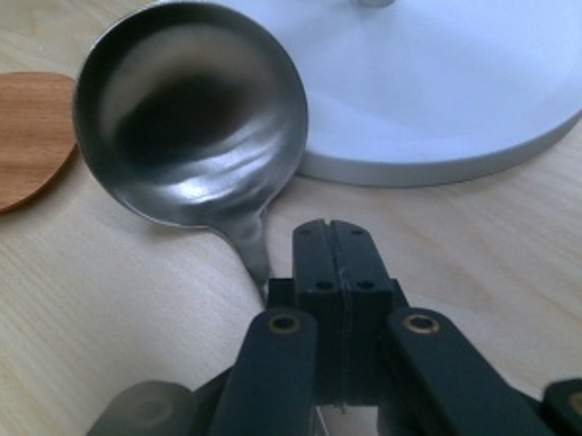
Q1. Camera-to-shiny steel ladle bowl range? Reply in plain English.
A1. Estimated at 13.1 centimeters.

Q2. Would a 4 centimeters slot accommodate the shiny steel ladle bowl widthwise? (yes/no)
A2. No

